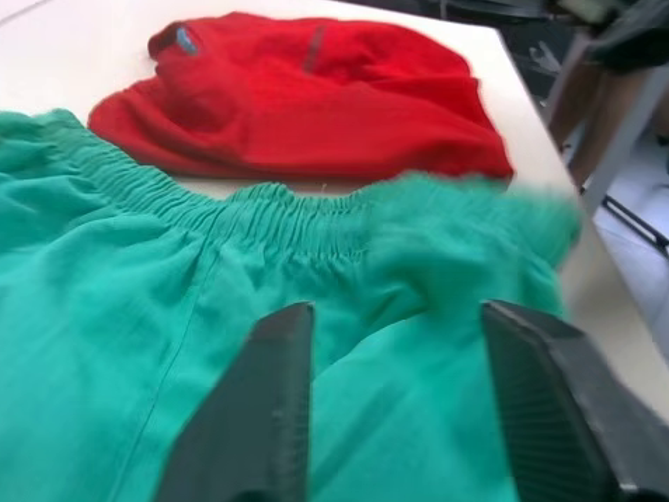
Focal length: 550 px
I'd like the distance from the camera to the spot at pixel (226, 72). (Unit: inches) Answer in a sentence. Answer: The distance from the camera to the spot at pixel (226, 72) is 11.6 in.
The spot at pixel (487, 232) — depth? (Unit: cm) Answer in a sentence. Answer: The spot at pixel (487, 232) appears at a camera distance of 16.2 cm.
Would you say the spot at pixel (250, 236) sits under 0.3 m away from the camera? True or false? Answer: true
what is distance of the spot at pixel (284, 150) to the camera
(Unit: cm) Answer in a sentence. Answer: Along the camera's viewing axis, the spot at pixel (284, 150) is 27.2 cm out.
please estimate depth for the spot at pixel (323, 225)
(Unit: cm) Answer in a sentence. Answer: The camera sees the spot at pixel (323, 225) at a depth of 19.3 cm.
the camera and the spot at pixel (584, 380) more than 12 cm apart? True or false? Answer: false
